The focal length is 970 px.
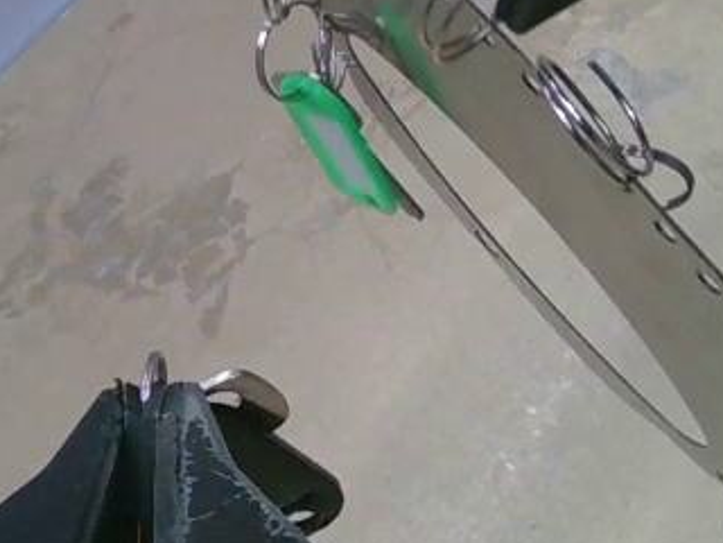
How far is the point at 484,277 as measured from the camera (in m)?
0.47

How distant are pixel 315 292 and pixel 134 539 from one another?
381mm

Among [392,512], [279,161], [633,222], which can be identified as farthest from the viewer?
[279,161]

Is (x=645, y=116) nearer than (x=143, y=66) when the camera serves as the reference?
Yes

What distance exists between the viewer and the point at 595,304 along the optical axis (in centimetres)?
44.0

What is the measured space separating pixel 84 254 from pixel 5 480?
0.14m

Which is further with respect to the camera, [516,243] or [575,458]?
[516,243]

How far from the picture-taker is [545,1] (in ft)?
0.45

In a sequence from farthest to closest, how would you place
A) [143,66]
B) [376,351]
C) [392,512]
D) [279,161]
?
[143,66] → [279,161] → [376,351] → [392,512]

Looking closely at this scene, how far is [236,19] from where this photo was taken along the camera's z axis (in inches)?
25.76

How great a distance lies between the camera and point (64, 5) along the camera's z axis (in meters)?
0.77

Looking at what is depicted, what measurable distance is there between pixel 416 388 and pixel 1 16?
498 millimetres

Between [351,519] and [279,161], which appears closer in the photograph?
[351,519]

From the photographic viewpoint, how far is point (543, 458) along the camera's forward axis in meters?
0.40

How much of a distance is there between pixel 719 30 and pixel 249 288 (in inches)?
10.52

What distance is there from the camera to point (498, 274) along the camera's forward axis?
1.520 feet

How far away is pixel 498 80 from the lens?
14.8cm

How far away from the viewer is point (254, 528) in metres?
0.09

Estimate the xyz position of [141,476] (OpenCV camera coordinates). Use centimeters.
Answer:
(-2.7, 2.5, 11.6)

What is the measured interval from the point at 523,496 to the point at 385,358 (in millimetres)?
92

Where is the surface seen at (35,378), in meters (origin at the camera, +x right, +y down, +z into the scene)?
(-0.180, 0.059, 0.515)

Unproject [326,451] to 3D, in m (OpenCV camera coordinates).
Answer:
(-0.017, 0.079, 0.435)

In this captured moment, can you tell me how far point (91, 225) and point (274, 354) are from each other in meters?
0.17
